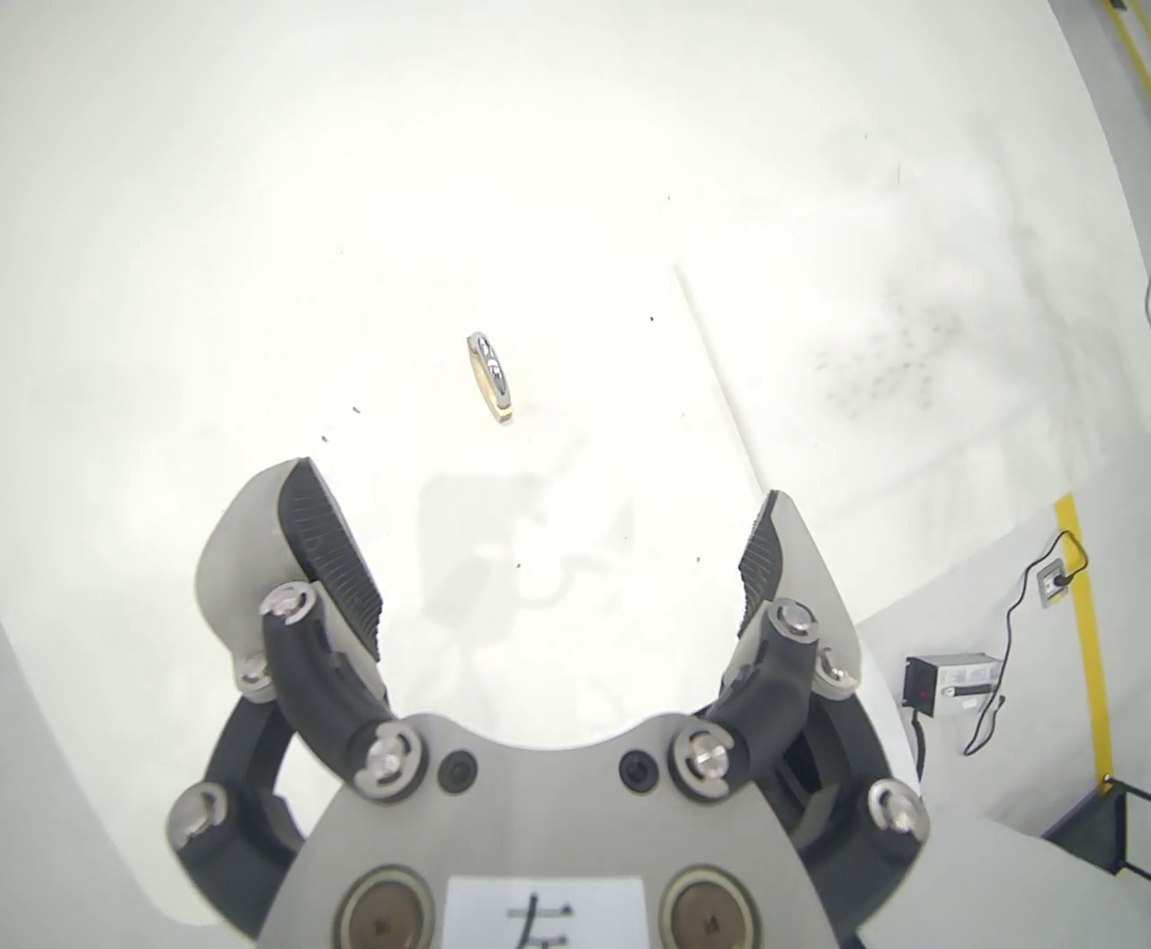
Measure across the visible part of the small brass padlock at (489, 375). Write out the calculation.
True span ≈ 5.1 cm
Edge pixels: (474, 332), (505, 421)
Span in pixels = √((505 - 474)² + (421 - 332)²) = 94 px
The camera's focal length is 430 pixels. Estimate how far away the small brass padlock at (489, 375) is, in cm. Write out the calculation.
Depth = focal length × true span / span in pixels = 430 × 5.1 / 94 = 23.3 cm
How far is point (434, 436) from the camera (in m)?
0.252
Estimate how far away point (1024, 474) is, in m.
0.342
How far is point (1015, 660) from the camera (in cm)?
120.6
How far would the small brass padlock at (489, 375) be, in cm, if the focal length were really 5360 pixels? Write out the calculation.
Depth = focal length × true span / span in pixels = 5360 × 5.1 / 94 = 290.8 cm
